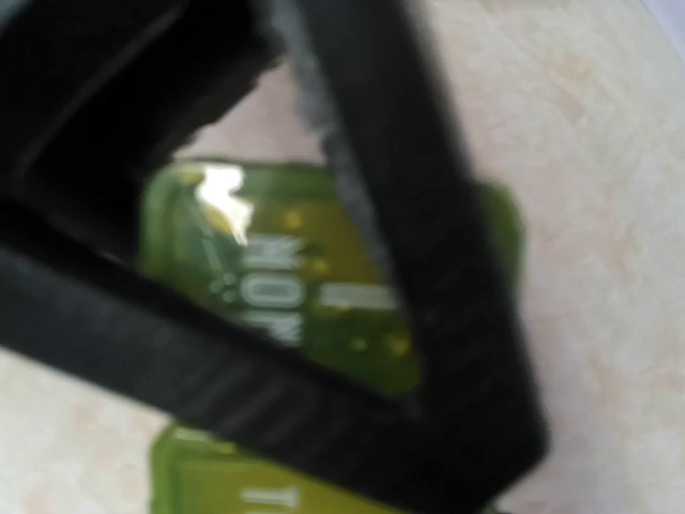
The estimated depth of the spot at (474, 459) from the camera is 0.05 metres.
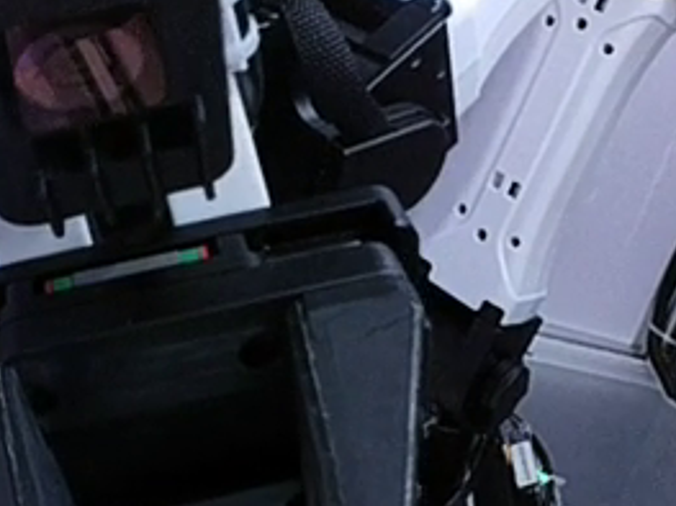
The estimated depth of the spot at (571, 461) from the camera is 0.63 metres.
